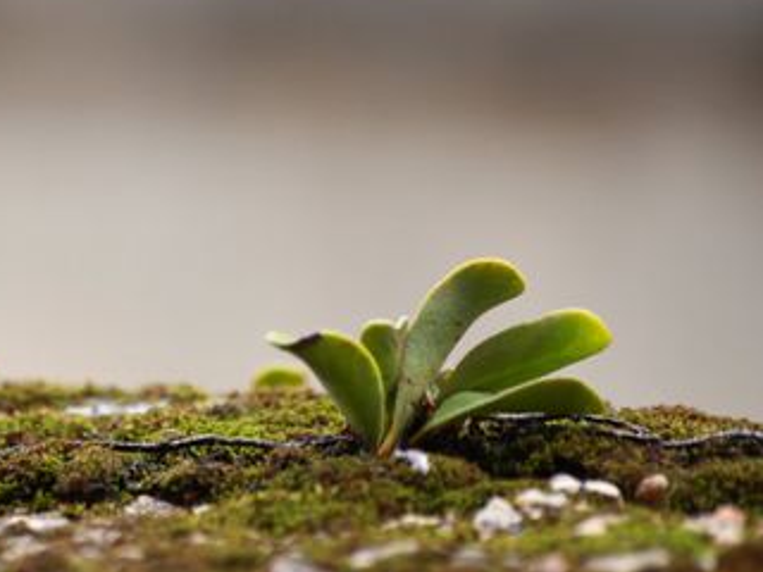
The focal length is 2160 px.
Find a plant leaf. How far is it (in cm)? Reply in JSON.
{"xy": [447, 332], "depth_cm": 28.8}
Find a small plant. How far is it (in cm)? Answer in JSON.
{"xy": [420, 349], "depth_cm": 28.7}
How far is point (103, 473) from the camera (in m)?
0.288
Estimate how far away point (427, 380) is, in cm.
28.5
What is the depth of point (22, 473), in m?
0.291
